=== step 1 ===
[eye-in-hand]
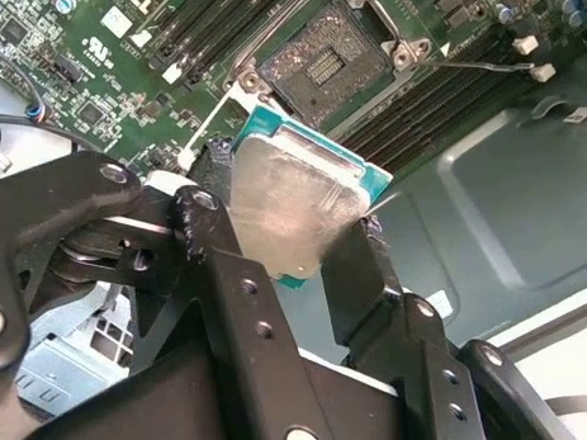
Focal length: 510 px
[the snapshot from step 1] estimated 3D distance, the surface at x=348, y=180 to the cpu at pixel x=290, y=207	0.018 meters.
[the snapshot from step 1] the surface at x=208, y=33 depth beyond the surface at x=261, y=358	0.201 meters.
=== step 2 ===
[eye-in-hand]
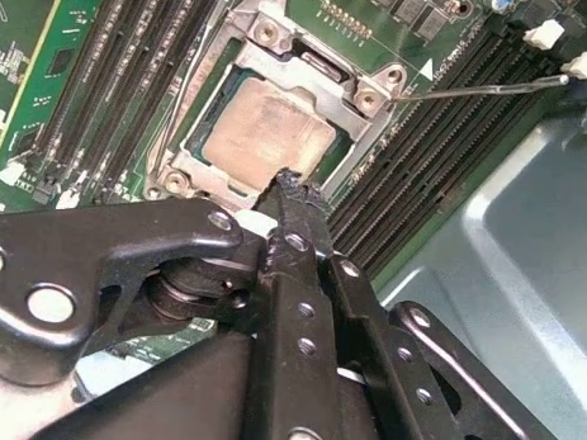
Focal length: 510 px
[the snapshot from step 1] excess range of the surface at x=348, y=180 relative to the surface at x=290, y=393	0.076 meters.
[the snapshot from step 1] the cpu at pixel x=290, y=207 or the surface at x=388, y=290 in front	The surface at x=388, y=290.
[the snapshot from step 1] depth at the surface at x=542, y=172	0.264 meters.
